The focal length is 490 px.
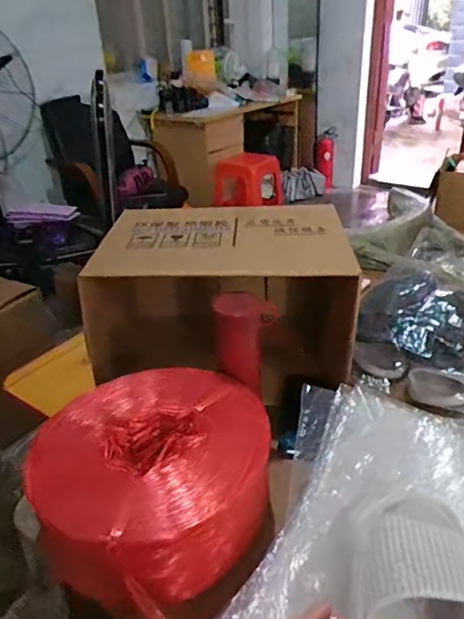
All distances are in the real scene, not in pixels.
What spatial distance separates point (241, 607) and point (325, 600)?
8.8 cm

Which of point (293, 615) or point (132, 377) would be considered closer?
point (293, 615)

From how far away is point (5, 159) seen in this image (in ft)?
6.66

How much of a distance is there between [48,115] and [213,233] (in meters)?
1.73

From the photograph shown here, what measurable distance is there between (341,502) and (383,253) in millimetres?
831

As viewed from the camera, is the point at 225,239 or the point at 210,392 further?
the point at 225,239

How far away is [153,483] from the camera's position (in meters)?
0.54

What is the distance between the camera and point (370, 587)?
0.46 m

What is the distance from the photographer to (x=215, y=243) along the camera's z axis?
0.79 metres

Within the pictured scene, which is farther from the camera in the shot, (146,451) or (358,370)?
(358,370)

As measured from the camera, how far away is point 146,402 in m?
0.65

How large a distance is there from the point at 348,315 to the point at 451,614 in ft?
1.23

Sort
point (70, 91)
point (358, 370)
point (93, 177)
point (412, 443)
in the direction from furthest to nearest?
1. point (70, 91)
2. point (93, 177)
3. point (358, 370)
4. point (412, 443)

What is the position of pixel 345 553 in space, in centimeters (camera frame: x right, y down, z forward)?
(12.0, 25.9, 52.3)

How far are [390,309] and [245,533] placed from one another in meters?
0.46

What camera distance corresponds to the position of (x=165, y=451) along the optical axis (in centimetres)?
57.9

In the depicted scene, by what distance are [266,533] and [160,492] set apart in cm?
18.5

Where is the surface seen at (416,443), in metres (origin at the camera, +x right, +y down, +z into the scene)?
(0.231, 0.167, 0.615)

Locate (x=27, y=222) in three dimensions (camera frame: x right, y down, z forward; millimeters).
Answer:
(-827, -352, 1993)

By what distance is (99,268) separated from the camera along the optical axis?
726mm

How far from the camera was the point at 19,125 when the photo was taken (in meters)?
1.98

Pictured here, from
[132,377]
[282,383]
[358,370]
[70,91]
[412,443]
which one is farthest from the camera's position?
[70,91]

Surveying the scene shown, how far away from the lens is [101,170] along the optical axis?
1.80 meters
